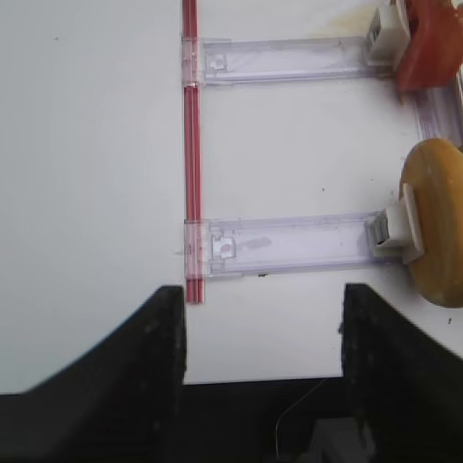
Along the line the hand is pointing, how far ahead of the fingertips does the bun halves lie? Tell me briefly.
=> About 11.0cm, forward only.
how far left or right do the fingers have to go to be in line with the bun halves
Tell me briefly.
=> I'd say 8.9cm to the right.
